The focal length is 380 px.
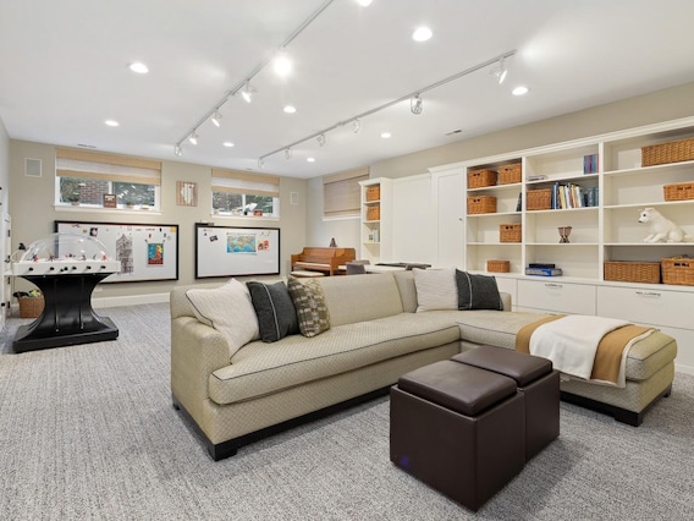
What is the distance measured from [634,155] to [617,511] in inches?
139

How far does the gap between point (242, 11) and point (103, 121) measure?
3.14 m

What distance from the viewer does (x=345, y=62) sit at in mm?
3066

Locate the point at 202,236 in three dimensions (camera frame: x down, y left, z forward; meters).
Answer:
(-0.45, 2.73, 7.01)

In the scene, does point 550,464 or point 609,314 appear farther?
point 609,314

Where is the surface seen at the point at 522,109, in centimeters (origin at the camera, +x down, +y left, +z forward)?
(-164, -190, 412)

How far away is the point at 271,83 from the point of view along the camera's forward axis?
3.45 metres

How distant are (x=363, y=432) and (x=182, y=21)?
9.42 feet

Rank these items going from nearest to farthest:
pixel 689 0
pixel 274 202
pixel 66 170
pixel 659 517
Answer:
pixel 659 517 → pixel 689 0 → pixel 66 170 → pixel 274 202

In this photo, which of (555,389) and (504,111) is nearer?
(555,389)

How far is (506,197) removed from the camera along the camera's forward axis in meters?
4.89

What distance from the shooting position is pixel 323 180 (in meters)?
7.90

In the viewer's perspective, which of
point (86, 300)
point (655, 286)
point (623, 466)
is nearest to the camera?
point (623, 466)

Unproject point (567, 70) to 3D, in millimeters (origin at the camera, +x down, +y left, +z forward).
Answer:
(-1596, -1851, 3192)

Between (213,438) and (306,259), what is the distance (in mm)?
5888

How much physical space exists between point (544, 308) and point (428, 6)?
3.18 metres

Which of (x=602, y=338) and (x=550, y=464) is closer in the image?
(x=550, y=464)

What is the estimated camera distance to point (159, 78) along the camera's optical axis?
11.0ft

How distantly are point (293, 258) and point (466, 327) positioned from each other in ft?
17.7

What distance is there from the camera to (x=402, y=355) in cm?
270

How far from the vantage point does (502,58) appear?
9.63 ft

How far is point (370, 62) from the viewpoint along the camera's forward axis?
3.07 metres

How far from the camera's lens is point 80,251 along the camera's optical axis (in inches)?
191
